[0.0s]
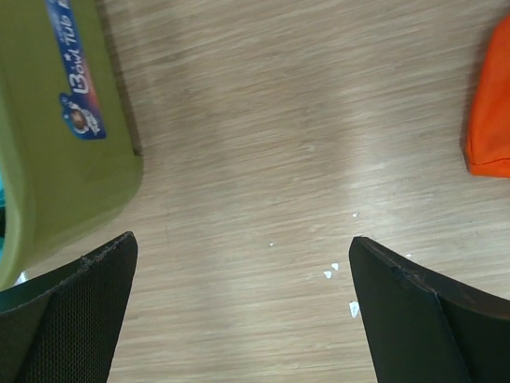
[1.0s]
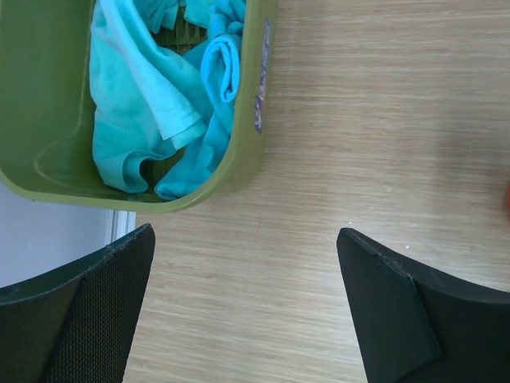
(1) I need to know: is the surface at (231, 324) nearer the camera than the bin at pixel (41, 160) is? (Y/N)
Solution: N
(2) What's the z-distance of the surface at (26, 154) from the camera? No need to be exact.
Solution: The camera is 351mm from the surface at (26, 154).
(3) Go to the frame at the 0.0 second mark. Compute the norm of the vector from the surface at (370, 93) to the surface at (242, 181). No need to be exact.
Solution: It comes to 135mm.
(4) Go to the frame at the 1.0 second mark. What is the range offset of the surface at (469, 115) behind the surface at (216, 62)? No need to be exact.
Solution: The surface at (469, 115) is 108mm farther back.
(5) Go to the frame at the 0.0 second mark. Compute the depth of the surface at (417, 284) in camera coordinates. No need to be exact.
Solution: 93mm.
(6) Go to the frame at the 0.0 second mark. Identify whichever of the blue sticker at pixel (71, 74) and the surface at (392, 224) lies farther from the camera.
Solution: The surface at (392, 224), I'd say.
